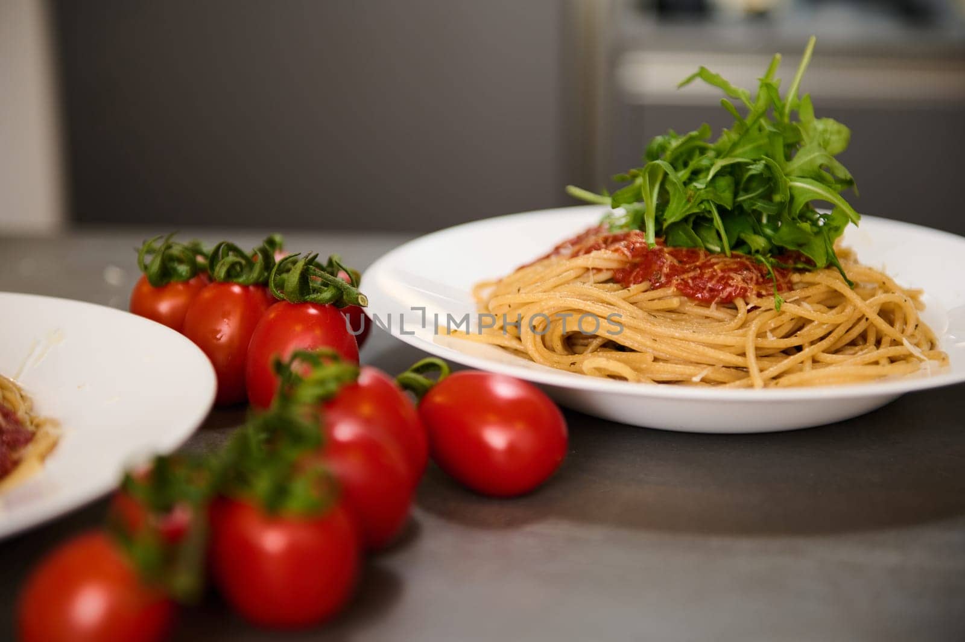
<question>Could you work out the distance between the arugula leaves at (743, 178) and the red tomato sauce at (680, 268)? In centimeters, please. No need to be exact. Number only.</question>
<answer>4</answer>
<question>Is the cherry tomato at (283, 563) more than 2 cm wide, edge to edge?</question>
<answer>Yes.</answer>
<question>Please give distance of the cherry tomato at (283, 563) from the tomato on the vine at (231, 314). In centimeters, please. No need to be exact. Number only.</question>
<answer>15</answer>
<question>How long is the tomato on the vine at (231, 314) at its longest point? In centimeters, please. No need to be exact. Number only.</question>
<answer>5</answer>
